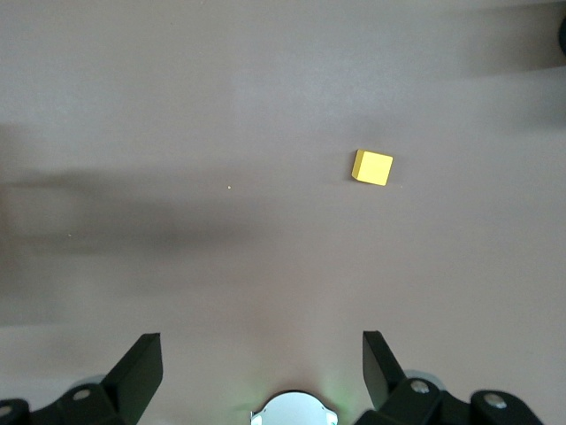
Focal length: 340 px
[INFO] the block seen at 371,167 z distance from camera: 57 centimeters
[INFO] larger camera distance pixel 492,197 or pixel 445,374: pixel 445,374
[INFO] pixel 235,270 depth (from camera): 66 centimeters
